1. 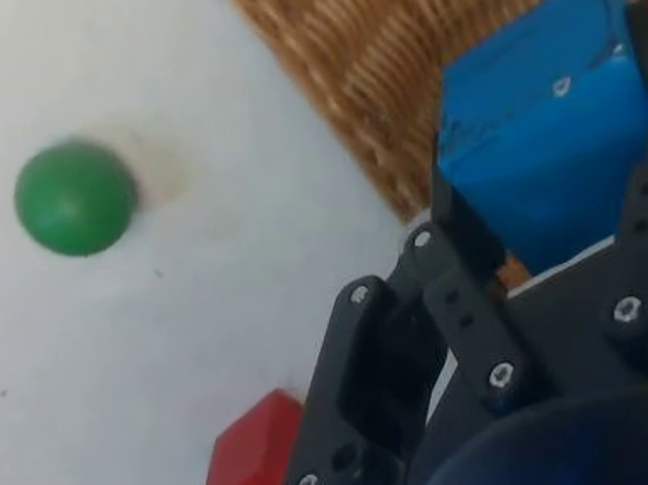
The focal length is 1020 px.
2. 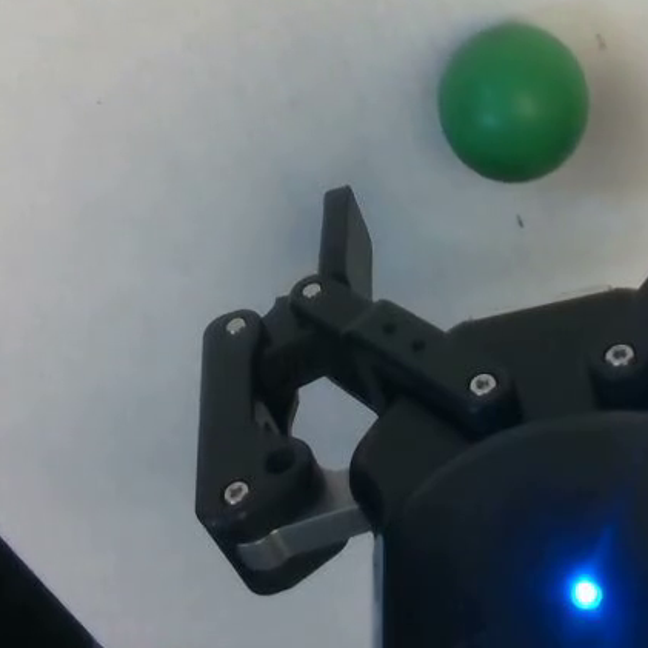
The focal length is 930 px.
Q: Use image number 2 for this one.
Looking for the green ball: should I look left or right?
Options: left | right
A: right
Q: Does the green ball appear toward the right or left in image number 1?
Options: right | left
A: left
